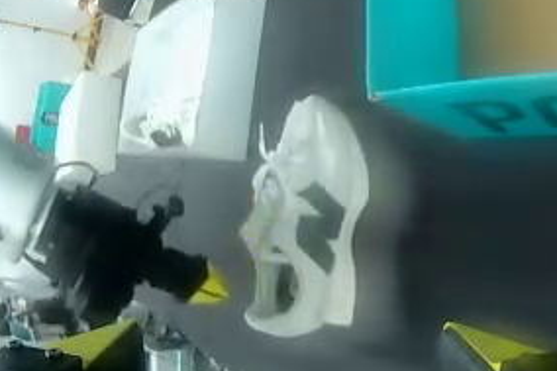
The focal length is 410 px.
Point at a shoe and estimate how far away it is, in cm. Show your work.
Pixel: (312, 185)
Opposite edges: (288, 337), (318, 97)
Span in the image = sqrt((318 - 288)^2 + (337 - 97)^2) = 242 px
Real span ≈ 28.1 cm
Distance from the camera = focal length * real span / span in the image = 410 * 28.1 / 242 = 47.6 cm
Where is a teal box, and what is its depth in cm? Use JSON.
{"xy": [412, 48], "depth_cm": 33.2}
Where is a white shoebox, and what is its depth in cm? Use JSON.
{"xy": [212, 36], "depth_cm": 60.7}
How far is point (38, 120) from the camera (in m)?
1.663
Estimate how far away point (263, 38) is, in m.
0.664
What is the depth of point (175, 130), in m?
0.731
